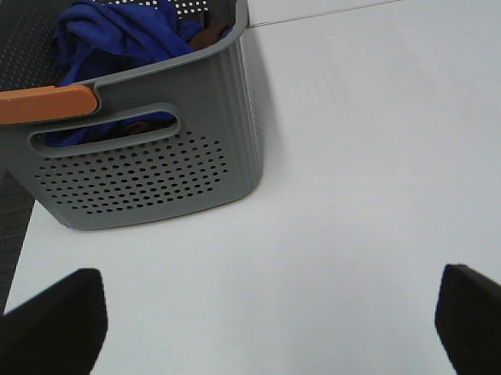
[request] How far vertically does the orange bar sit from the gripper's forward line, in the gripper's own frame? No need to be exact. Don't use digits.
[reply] up: two centimetres
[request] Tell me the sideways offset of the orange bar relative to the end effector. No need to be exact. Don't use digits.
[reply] left: sixteen centimetres
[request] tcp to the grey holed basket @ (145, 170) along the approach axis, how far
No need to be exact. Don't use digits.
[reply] twenty-seven centimetres
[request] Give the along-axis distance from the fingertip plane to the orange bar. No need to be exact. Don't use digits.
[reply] twenty-one centimetres
